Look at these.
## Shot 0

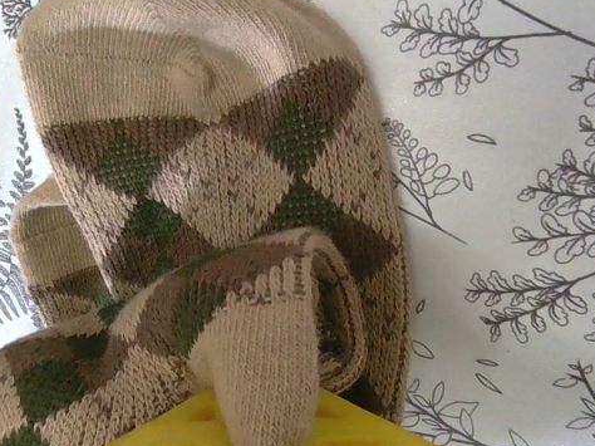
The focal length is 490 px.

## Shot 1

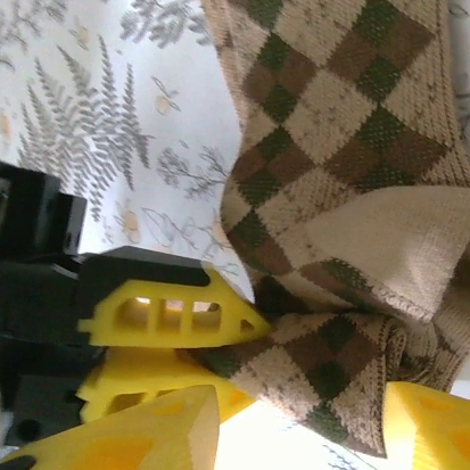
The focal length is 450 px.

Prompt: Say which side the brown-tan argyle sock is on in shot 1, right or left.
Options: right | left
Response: right

